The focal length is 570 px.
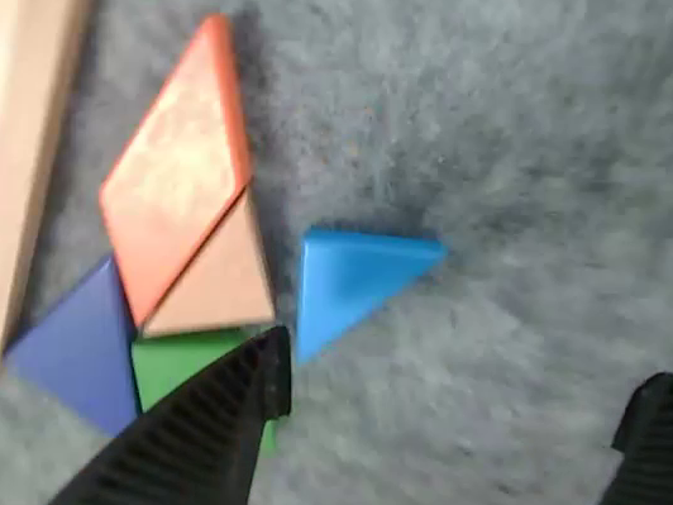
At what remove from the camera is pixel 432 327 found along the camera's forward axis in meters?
0.156

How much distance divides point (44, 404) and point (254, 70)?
0.120 metres

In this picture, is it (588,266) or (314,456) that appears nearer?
(588,266)

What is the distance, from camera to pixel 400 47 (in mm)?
126

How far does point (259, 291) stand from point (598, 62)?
0.308ft

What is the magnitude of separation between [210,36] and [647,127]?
0.325 feet

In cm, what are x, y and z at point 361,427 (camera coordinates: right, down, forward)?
(0.7, 5.3, 17.3)

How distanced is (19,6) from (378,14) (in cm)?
7.8

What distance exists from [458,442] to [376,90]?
10.9cm

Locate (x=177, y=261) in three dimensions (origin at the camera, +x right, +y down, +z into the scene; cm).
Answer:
(-3.8, 0.2, 13.7)

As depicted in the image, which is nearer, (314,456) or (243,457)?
(243,457)

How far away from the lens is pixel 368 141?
134mm

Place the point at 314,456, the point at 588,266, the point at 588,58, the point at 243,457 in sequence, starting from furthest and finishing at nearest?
the point at 314,456 → the point at 588,266 → the point at 588,58 → the point at 243,457

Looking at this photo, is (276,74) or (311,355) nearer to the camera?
(276,74)

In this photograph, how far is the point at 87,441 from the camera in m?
0.179

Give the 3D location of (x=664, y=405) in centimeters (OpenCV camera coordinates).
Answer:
(5.7, 2.7, 10.0)

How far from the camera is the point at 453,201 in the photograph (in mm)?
140

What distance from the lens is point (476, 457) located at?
0.178 m

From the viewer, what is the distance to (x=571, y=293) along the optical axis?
150mm

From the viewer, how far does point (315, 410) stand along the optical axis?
0.171 metres

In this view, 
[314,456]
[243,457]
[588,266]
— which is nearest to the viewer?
[243,457]

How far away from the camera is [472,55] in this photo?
4.97 inches

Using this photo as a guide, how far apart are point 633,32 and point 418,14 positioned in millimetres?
47
